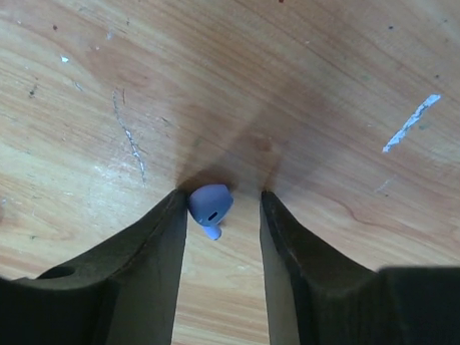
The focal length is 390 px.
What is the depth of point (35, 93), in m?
0.116
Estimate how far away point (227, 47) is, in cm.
10.5
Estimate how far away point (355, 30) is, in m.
0.100
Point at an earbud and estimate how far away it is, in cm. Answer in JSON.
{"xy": [209, 202], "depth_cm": 14.1}
